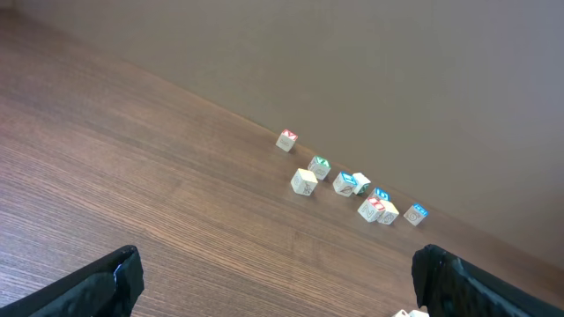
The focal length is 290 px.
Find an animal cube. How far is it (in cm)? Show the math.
Location: (304, 180)
Edge pixels: (297, 193), (310, 171)
Span in the image = sqrt((310 - 297)^2 + (193 - 171)^2) = 26 px
Actual span: about 4.2 cm
Depth = focal length * actual span / span in the image = 290 * 4.2 / 26 = 46.8 cm
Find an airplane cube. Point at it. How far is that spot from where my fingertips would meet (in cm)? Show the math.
Where the fingertips would meet: at (280, 260), depth: about 9.5 cm
Airplane cube: at (345, 183), depth: about 52.2 cm
Ahead = object depth - fingertip depth = 52.2 - 9.5 = 42.7 cm
Right of the fingertips: about 11.5 cm
Down from the fingertips: about 1.1 cm
Straight-line distance = sqrt(ahead^2 + right^2 + down^2) = sqrt(42.7^2 + 11.5^2 + 1.1^2) = 44.2 cm
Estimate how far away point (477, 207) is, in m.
0.683
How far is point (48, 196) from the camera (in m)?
0.265
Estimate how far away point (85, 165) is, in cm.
31.5
